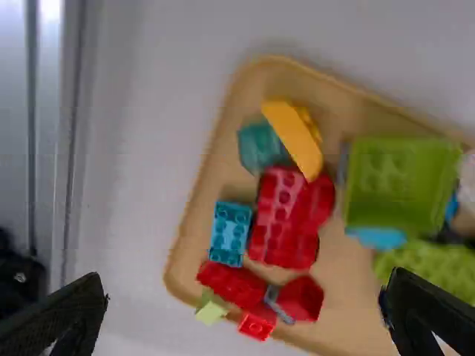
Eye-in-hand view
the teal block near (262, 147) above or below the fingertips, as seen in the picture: Above.
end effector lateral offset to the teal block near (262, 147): 14 millimetres right.
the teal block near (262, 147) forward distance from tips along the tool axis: 140 millimetres.
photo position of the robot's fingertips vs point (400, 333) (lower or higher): Higher.
